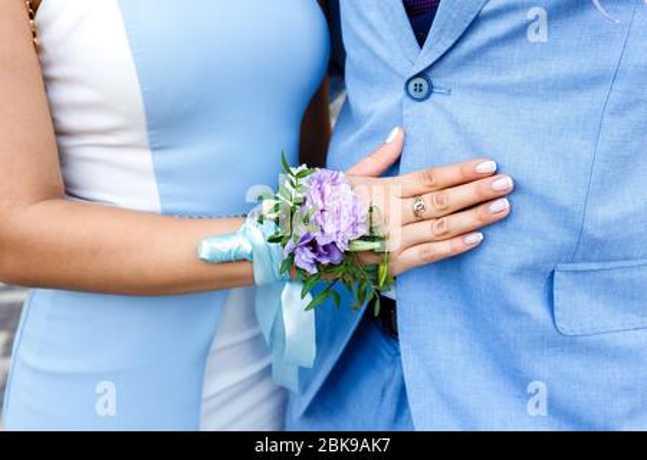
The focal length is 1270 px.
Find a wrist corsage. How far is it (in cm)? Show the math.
Pixel: (305, 258)
Edges: (276, 378), (328, 171)
Size in the image = √((328 - 276)² + (378 - 171)²) = 213 px
Actual size ≈ 21.8 cm
Distance = focal length × actual size / size in the image = 1270 × 21.8 / 213 = 130.0 cm
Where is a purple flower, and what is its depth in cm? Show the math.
Pixel: (335, 210)
Edges: (319, 170), (347, 249)
Size in the image = √((347 - 319)² + (249 - 170)²) = 84 px
Actual size ≈ 8.3 cm
Distance = focal length × actual size / size in the image = 1270 × 8.3 / 84 = 125.5 cm
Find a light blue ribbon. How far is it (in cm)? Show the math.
Pixel: (271, 298)
Edges: (239, 230), (298, 390)
Size in the image = √((298 - 239)² + (390 - 230)²) = 171 px
Actual size ≈ 18.4 cm
Distance = focal length × actual size / size in the image = 1270 × 18.4 / 171 = 136.7 cm
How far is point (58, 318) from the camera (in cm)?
141.3
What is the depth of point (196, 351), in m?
1.43
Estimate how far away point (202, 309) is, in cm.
143.0
